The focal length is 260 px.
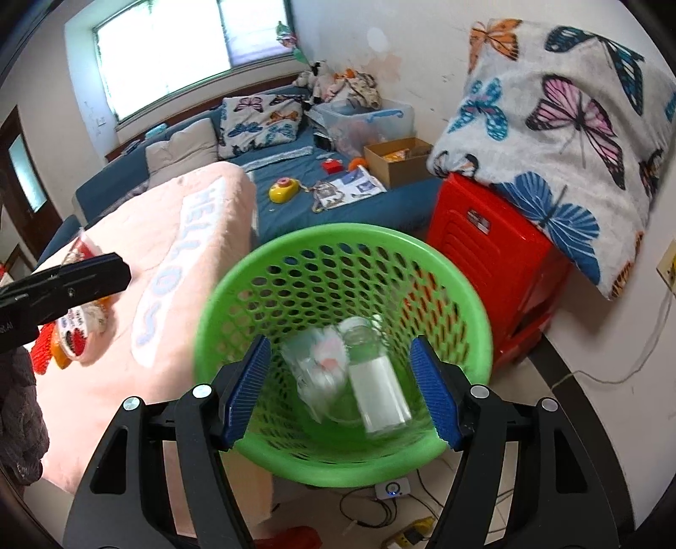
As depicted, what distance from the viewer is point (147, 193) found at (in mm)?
540

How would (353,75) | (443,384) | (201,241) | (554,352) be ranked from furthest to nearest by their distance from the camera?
1. (353,75)
2. (554,352)
3. (201,241)
4. (443,384)

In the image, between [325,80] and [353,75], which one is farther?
[325,80]

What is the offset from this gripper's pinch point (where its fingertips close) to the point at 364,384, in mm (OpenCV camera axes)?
(26, 93, 152)

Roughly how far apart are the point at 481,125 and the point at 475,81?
145 mm

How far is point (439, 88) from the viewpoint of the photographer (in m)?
0.730

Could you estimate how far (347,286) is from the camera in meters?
0.363

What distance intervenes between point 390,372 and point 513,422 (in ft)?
0.774

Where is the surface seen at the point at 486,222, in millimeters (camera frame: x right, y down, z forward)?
(262, -89, 410)

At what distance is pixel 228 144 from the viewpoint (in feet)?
5.038

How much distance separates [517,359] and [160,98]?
11.041ft

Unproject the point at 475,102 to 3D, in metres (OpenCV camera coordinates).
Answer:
(0.310, -0.389, 0.443)

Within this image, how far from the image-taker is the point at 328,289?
36.1cm

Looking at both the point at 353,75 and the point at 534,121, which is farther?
the point at 353,75

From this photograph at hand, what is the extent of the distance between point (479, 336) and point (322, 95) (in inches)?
70.23

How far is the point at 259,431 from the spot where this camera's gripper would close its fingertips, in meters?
0.136

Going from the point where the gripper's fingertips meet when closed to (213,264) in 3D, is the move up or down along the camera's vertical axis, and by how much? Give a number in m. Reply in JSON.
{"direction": "up", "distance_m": 0.047}

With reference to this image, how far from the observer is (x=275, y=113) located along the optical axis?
1.540m

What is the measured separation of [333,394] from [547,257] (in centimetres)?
39.3

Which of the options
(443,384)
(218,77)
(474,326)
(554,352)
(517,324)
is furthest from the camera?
(218,77)

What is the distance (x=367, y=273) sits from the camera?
33.8 cm

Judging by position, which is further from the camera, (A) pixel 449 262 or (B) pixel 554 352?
(B) pixel 554 352

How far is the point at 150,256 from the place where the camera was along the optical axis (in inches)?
13.01

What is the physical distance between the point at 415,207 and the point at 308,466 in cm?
84.7

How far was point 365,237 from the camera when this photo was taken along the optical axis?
0.307 meters

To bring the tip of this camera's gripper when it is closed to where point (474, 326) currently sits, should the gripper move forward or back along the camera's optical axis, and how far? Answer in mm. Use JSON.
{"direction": "forward", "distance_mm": 77}

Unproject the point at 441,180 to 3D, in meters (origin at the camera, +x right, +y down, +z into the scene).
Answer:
(0.395, -0.358, 0.921)
